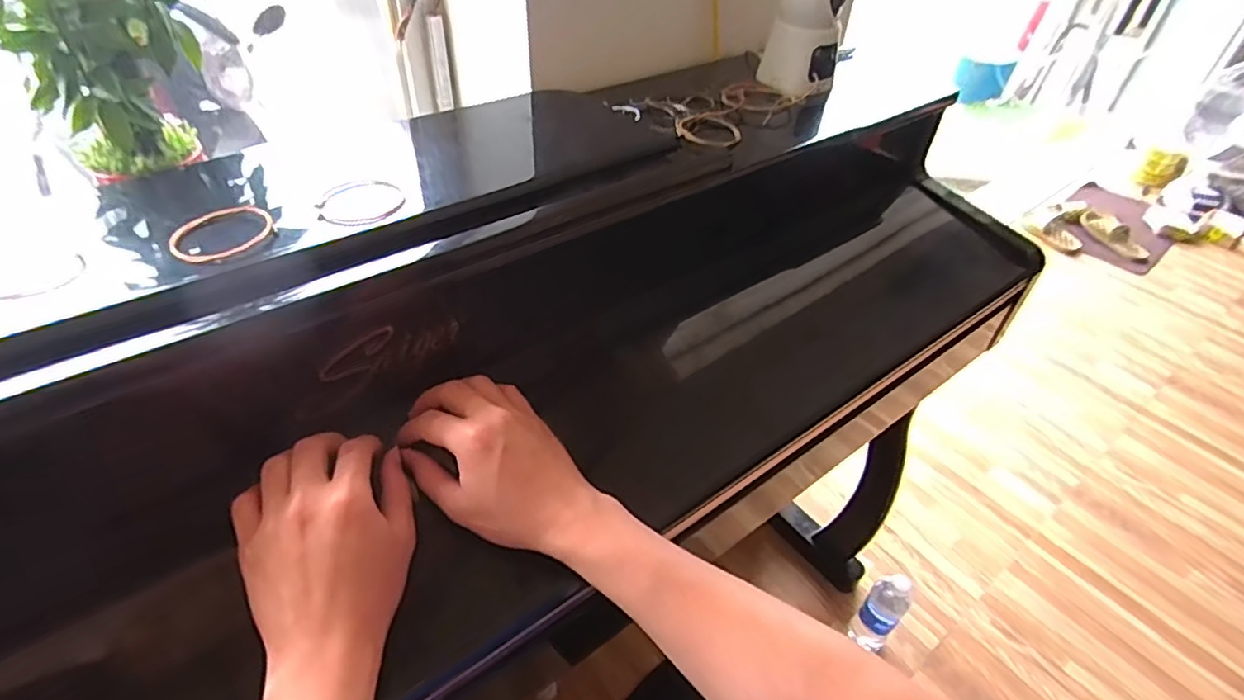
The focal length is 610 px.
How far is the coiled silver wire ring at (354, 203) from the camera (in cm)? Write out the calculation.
Edges: (315, 208), (406, 198)
Real span ≈ 6.7 cm
Span in pixels = √((406 − 315)² + (208 − 198)²) = 92 px
Depth = focal length × real span / span in pixels = 610 × 6.7 / 92 = 44.4 cm
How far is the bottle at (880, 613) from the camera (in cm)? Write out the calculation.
Edges: (906, 575), (858, 644)
Real span ≈ 14.4 cm
Span in pixels = √((906 − 858)² + (644 − 575)²) = 84 px
Depth = focal length × real span / span in pixels = 610 × 14.4 / 84 = 104.6 cm
